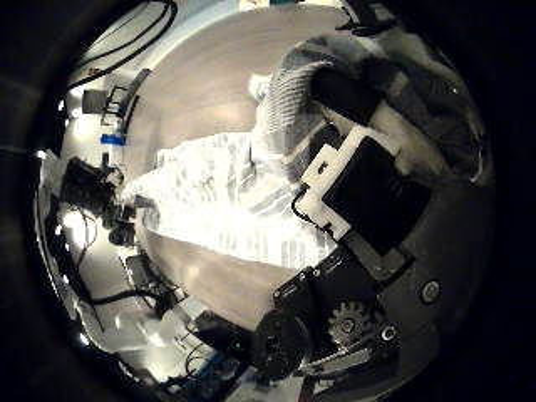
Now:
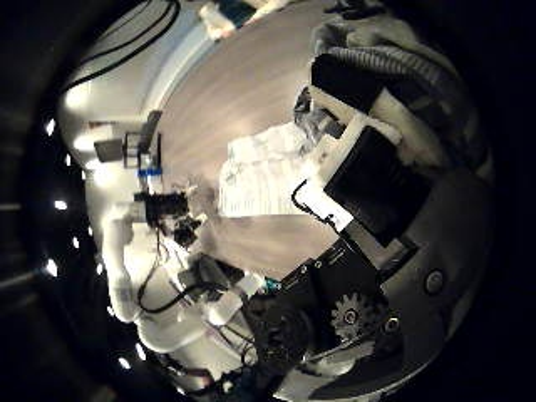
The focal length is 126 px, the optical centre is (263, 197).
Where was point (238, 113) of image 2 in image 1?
[224, 94]
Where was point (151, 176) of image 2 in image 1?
[113, 144]
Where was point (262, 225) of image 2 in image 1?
[214, 265]
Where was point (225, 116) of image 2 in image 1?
[205, 94]
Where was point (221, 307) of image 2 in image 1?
[162, 328]
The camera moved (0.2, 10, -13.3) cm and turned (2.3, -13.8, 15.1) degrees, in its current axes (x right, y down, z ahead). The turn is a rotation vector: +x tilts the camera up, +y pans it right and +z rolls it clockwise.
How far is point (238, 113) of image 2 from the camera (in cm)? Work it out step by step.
Same point in image 1: (224, 94)
Lens distortion: too large to triangulate
Depth ≈ 38.2 cm
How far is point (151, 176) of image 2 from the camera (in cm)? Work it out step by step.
Same point in image 1: (113, 144)
Lens distortion: too large to triangulate
Depth ≈ 87.7 cm
